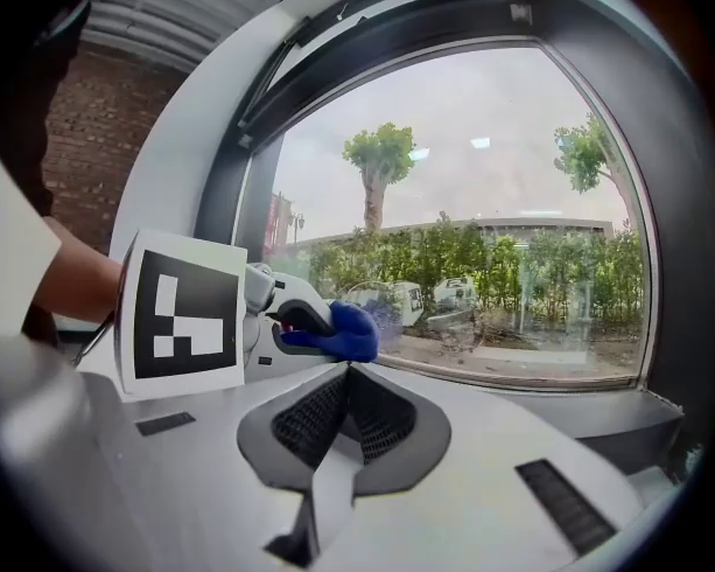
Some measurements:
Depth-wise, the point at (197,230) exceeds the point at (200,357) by 350 mm.
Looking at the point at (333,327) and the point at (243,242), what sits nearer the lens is the point at (333,327).
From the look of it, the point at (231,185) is 449 mm from the camera.
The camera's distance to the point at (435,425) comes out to 49 mm.
